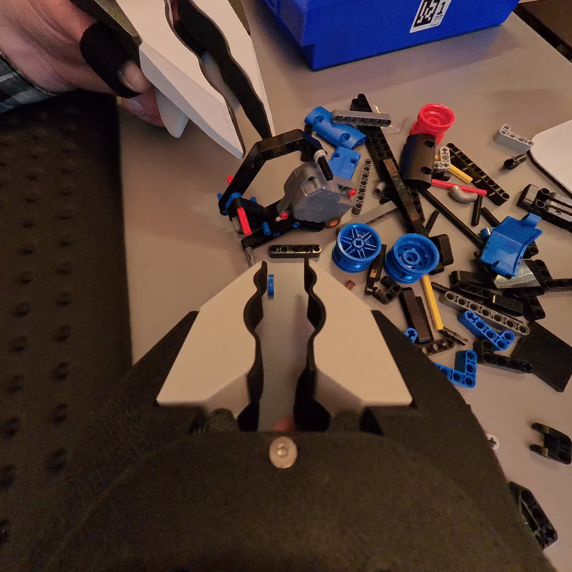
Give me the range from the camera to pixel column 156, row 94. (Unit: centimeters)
15.5 cm.
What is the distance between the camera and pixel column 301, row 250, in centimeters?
17.6 cm.
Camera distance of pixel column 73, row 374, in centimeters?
13.3 cm.
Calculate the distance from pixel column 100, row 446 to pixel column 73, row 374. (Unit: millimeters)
111 mm.
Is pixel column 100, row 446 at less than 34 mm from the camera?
No.
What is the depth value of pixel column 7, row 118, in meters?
0.202 m.
